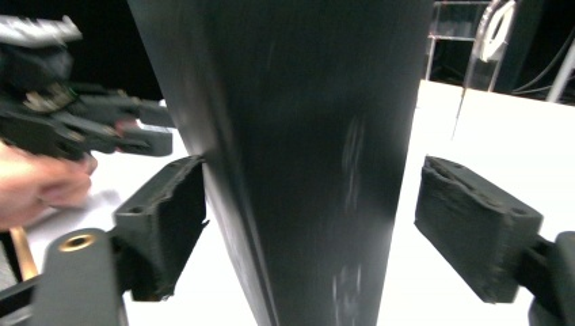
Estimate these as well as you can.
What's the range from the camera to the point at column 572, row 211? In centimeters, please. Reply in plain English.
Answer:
The distance from the camera to the point at column 572, row 211 is 24 cm.
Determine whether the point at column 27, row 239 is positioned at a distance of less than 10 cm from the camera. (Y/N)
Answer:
N.
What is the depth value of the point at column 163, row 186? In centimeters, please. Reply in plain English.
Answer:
The camera sees the point at column 163, row 186 at a depth of 8 cm.
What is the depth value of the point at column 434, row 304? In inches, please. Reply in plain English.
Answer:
Seen from the camera, the point at column 434, row 304 lies at a depth of 8 in.
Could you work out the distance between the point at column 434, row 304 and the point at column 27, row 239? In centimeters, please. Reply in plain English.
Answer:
The point at column 434, row 304 and the point at column 27, row 239 are 37 cm apart.
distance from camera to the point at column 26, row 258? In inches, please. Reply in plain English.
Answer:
Measured from the camera, the point at column 26, row 258 is 11 in away.
